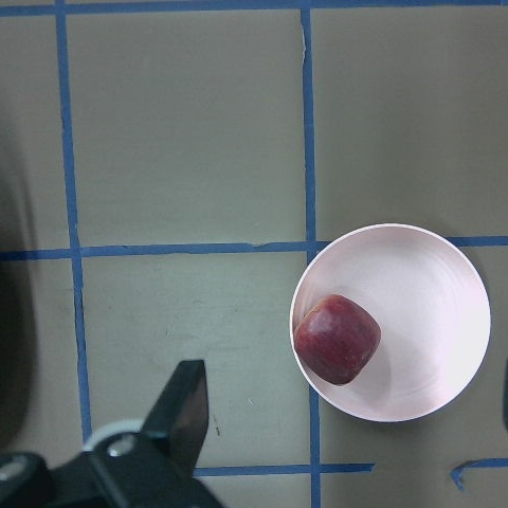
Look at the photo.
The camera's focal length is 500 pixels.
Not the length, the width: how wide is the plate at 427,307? 196 millimetres
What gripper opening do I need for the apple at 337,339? 70 millimetres
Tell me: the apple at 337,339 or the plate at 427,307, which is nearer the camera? The apple
